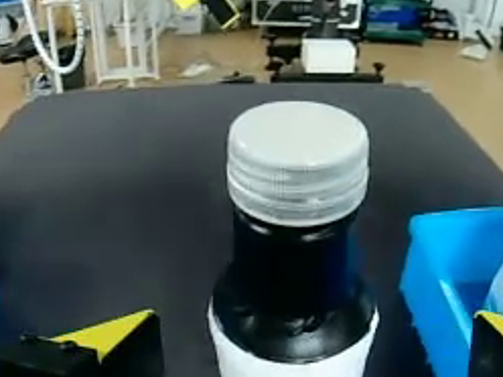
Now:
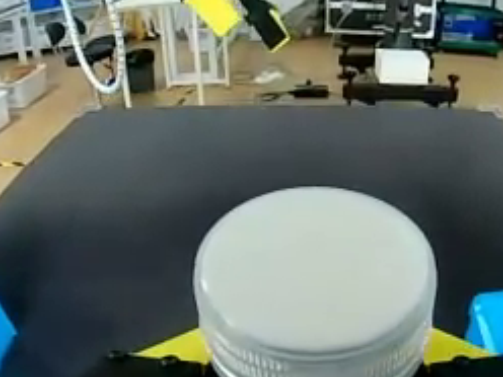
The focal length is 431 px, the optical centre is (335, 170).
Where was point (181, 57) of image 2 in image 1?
[111, 53]
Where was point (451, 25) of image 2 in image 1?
[376, 15]
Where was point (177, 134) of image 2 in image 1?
[128, 113]
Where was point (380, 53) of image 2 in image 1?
[306, 43]
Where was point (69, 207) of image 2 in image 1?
[34, 181]
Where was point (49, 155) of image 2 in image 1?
[7, 137]
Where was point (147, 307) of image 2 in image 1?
[119, 259]
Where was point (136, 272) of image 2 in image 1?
[106, 231]
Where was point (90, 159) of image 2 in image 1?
[47, 138]
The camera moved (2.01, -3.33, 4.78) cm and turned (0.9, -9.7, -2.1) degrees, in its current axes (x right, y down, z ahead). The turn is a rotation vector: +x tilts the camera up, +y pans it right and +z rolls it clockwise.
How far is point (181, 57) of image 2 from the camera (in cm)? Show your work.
Match in image 1: (111, 53)
Lens distortion: too large to triangulate
Depth by eye ≈ 307.0 cm
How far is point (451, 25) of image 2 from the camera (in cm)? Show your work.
Match in image 1: (376, 15)
Lens distortion: too large to triangulate
Depth by eye ≈ 369.3 cm
